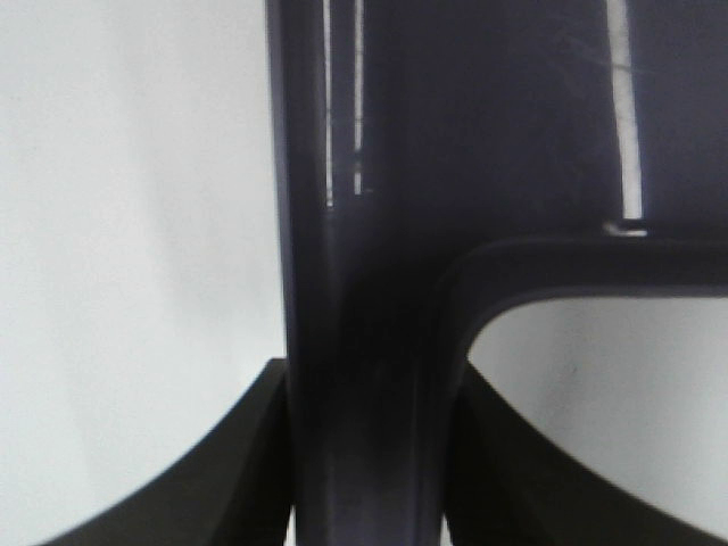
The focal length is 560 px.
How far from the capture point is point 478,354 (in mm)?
167

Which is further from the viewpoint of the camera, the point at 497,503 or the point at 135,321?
the point at 135,321

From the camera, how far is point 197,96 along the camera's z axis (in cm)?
15.3

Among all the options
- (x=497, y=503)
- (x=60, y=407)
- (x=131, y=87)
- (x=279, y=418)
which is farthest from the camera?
(x=60, y=407)

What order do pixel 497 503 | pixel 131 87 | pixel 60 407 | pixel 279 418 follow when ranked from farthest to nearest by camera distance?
pixel 60 407, pixel 131 87, pixel 279 418, pixel 497 503

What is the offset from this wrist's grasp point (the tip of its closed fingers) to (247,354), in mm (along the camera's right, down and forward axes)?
(-35, 1, 53)

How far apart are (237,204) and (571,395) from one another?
0.113 metres

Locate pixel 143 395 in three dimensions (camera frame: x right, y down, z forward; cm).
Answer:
(-7.0, 4.7, 18.1)

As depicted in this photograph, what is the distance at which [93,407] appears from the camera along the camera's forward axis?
185 millimetres

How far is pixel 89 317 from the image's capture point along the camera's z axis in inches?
6.91

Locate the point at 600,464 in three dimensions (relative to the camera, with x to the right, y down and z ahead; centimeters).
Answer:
(7.2, 6.6, 17.2)

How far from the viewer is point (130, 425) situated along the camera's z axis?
18.5 centimetres

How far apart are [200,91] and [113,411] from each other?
0.107 m

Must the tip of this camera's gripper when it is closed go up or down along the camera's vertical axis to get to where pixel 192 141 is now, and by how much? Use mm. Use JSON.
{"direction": "up", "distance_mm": 61}

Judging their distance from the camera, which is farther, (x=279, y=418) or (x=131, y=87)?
(x=131, y=87)

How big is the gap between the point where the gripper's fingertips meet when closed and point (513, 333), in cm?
6.2

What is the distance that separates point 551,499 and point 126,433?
0.158 m

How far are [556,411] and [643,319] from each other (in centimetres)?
3.7

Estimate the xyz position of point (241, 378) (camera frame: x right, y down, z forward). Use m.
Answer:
(-0.038, 0.041, 0.177)

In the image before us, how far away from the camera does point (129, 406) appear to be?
0.601 feet

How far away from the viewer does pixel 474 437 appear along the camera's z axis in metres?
0.090

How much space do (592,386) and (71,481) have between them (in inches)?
6.82

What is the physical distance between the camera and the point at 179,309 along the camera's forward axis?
0.172 metres

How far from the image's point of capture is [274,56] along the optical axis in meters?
0.147

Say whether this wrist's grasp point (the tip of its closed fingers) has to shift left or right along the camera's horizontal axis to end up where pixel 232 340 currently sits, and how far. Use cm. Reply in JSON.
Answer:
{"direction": "left", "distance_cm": 4.0}

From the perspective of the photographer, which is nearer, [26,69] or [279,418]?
[279,418]

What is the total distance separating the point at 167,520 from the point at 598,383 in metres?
0.136
